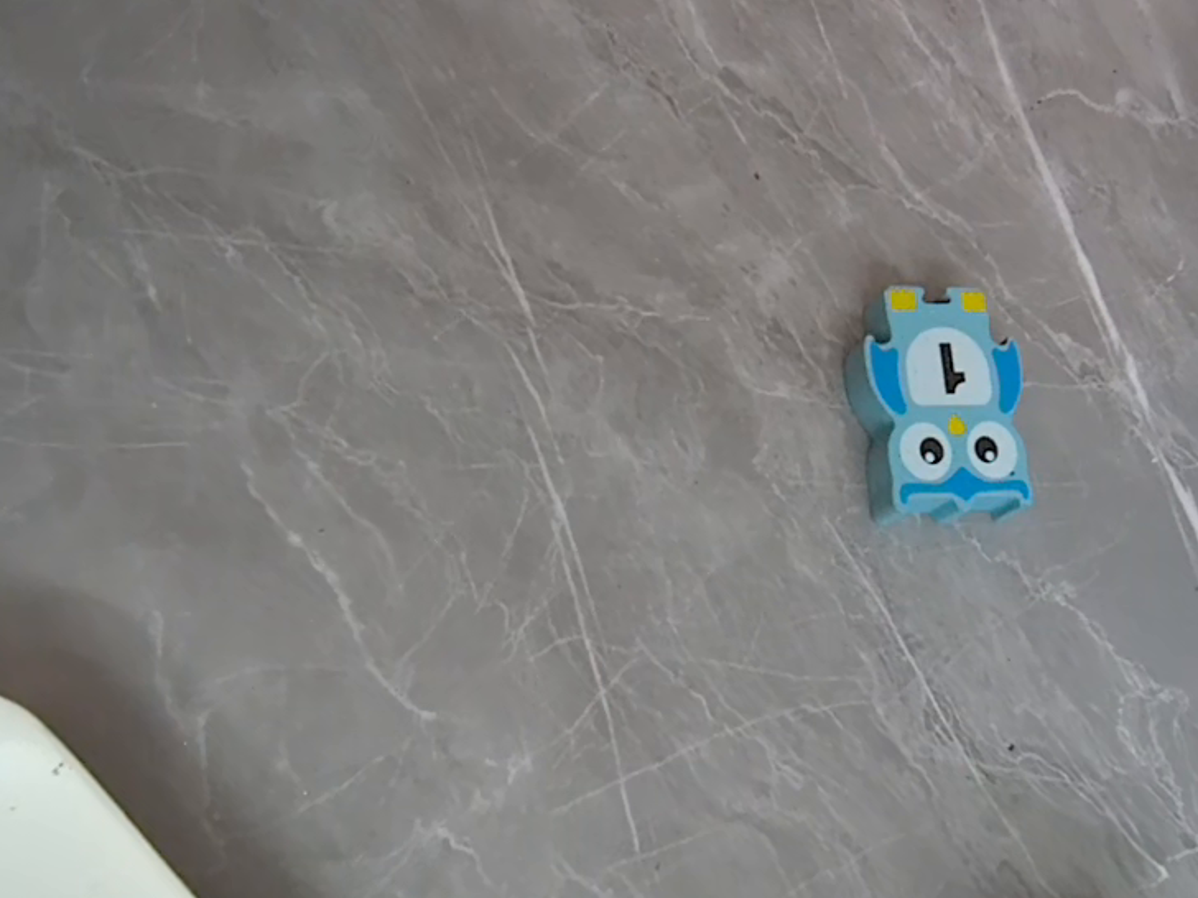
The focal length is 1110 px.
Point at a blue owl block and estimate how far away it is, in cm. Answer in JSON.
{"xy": [933, 385], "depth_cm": 34.7}
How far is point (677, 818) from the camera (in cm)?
31.3
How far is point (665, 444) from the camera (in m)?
0.339
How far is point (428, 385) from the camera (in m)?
0.324
